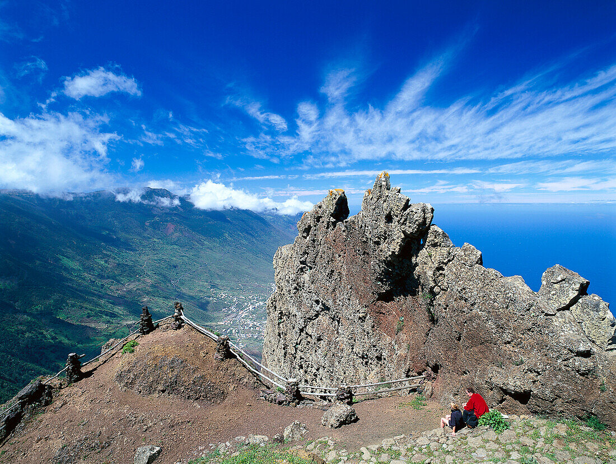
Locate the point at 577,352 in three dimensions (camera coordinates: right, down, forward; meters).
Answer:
(10.81, 4.83, 10.18)

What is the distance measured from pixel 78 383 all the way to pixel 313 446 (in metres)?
16.2

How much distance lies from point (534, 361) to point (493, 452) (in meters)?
4.83

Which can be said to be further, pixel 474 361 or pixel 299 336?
pixel 299 336

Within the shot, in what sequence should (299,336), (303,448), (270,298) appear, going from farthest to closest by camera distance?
(270,298) > (299,336) > (303,448)

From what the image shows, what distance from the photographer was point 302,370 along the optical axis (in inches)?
999

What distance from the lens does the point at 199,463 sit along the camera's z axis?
1240 centimetres

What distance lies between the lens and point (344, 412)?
14.0m

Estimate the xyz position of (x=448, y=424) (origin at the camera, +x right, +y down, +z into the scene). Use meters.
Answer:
(6.02, 8.23, 10.84)

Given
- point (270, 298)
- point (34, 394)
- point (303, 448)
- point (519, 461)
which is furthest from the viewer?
point (270, 298)

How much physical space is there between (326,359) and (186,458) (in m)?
13.4

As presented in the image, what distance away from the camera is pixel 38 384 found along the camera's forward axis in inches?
590

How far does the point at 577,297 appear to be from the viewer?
11.4 metres

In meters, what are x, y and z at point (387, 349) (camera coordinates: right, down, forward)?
(6.29, 9.29, 19.97)

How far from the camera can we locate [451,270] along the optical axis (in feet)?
50.5

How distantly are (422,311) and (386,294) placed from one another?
318cm

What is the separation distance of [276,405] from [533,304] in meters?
16.2

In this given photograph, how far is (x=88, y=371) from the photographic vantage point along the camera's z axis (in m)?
17.6

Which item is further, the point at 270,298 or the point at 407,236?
the point at 270,298

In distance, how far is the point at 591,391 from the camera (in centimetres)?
966

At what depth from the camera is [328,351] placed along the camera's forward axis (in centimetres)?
2375

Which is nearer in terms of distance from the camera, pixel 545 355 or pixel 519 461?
pixel 519 461

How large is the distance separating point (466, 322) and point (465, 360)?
2.14m
